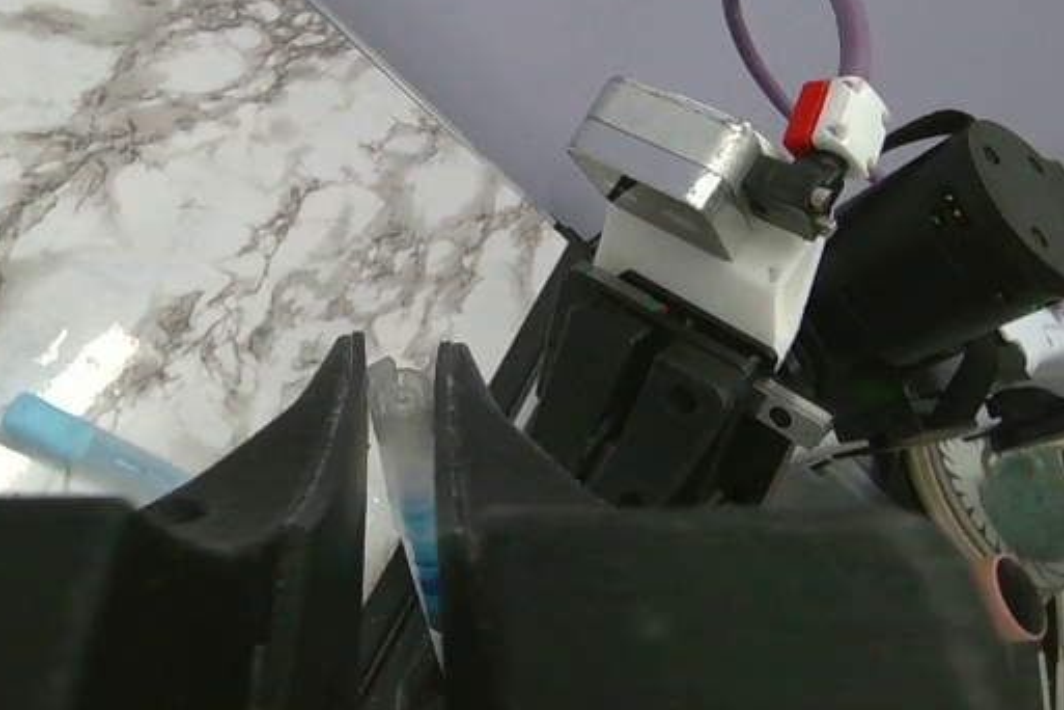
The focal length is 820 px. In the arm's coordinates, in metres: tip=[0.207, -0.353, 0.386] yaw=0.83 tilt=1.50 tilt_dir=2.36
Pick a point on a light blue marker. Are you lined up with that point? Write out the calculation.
Light blue marker: at (86, 449)
Going straight down, the gripper lands at: (66, 652)
Gap right in the picture ≈ -0.017 m, ignoring height (the point only appears right of the landing spot because of the viewpoint)
Gap up in the picture ≈ 0.098 m
Picture right, in the arm's axes = (cos(yaw), sin(yaw)) = (cos(0.83), sin(0.83)) = (0.675, 0.738)
Picture up, in the arm's axes = (-sin(yaw), cos(yaw)) = (-0.738, 0.675)
Move = gap right × picture right + gap up × picture up = -0.017 × (0.675, 0.738) + 0.098 × (-0.738, 0.675) = (-0.084, 0.054) m
Target = tip + move = (0.207, -0.353) + (-0.084, 0.054) = (0.123, -0.299) m
Length of the move = √((-0.084)² + 0.054²) = 0.100 m
Lined up (within 0.02 m)? 0.100 ≥ 0.02, so no
